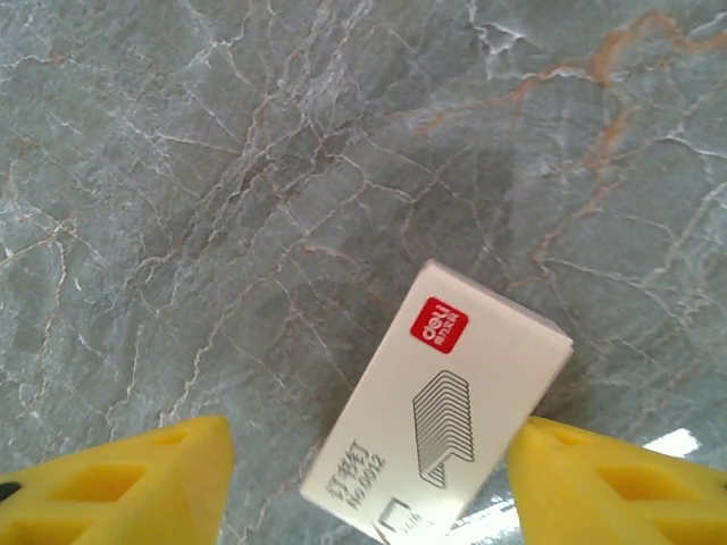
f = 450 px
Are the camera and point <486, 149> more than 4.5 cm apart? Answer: Yes
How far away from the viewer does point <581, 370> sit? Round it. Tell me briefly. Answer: Depth: 9 cm.
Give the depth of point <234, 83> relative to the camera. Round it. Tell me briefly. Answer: Approximately 10 cm.
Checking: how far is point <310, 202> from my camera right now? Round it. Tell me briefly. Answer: About 10 cm.
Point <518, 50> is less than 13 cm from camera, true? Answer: Yes
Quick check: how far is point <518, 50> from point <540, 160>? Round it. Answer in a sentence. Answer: The distance is about 2 cm.
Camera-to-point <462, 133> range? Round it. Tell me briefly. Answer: Approximately 9 cm.
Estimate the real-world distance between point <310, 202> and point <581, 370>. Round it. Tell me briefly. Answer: Around 7 cm.
